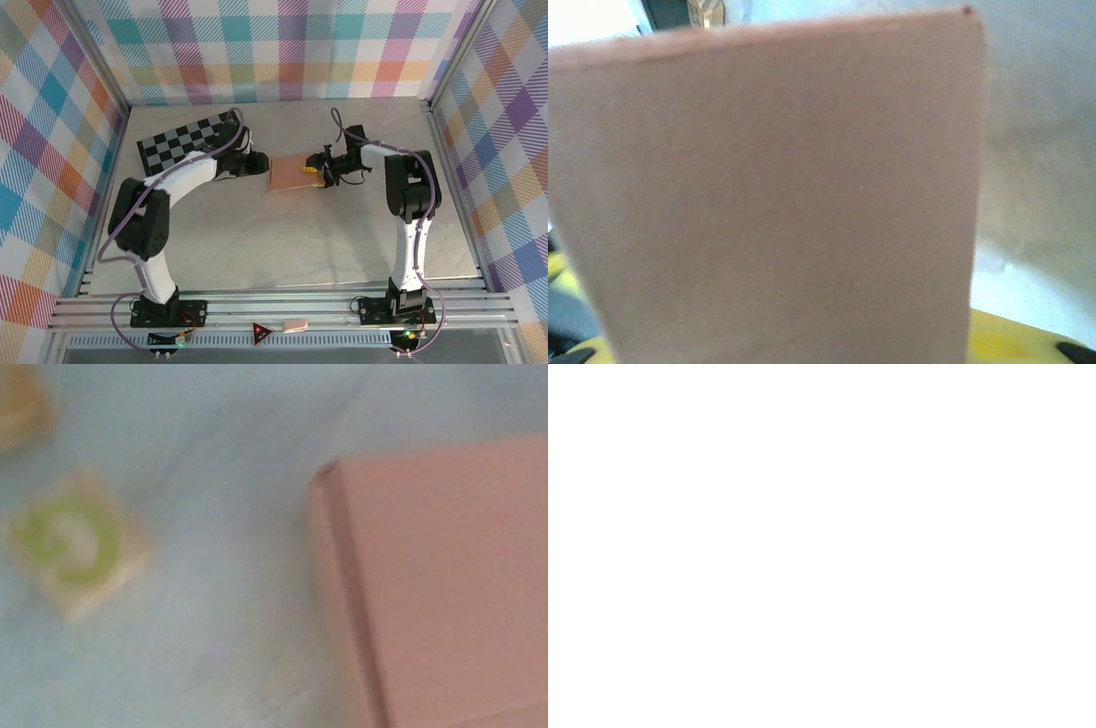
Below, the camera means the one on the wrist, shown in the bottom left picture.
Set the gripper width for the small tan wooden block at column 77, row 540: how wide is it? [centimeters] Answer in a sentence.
The breadth of the small tan wooden block at column 77, row 540 is about 2.9 cm.
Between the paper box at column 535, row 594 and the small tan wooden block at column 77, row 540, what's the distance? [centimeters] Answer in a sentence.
The distance separating the paper box at column 535, row 594 and the small tan wooden block at column 77, row 540 is roughly 12.9 cm.
